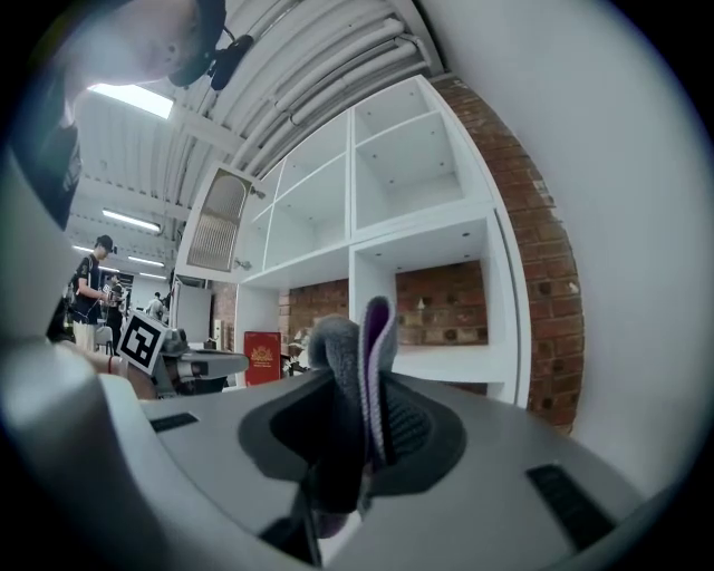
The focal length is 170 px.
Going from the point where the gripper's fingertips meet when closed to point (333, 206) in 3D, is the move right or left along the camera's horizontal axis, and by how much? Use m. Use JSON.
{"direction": "left", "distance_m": 0.106}

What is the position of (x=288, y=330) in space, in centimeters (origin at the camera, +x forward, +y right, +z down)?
(93.9, -41.6, 27.2)

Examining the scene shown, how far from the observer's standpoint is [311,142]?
25.55 inches

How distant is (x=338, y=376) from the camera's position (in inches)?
3.69

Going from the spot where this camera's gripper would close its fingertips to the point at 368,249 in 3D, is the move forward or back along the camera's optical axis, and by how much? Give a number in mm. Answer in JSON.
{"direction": "forward", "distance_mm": 243}

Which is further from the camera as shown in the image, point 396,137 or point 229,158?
point 229,158

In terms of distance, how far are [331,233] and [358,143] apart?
0.399m

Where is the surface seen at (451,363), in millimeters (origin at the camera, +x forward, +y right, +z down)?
(278, 174, 147)

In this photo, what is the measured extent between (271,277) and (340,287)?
0.301 meters

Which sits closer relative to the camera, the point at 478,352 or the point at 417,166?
the point at 478,352

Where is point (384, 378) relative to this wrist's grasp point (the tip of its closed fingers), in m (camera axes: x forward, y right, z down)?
(-0.020, 0.021, -0.001)

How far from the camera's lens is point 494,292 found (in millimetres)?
257

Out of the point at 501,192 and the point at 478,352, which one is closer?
the point at 478,352

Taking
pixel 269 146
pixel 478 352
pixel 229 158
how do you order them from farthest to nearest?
pixel 229 158, pixel 269 146, pixel 478 352

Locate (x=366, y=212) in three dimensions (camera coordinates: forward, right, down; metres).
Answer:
(0.413, 0.020, -0.187)

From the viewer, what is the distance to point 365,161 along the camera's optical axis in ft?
1.516

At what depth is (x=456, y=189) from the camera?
47.8 centimetres

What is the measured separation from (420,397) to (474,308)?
1.722 feet

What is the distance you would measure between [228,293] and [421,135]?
2.235 meters

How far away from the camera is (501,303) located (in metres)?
0.213

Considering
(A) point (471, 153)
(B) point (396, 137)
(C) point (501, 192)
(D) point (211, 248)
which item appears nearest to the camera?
(A) point (471, 153)

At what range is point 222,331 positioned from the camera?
1.410m

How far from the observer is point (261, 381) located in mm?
672

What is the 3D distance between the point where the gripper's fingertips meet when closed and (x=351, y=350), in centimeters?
1.7

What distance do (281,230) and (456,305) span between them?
732 millimetres

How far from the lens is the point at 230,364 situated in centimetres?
19.5
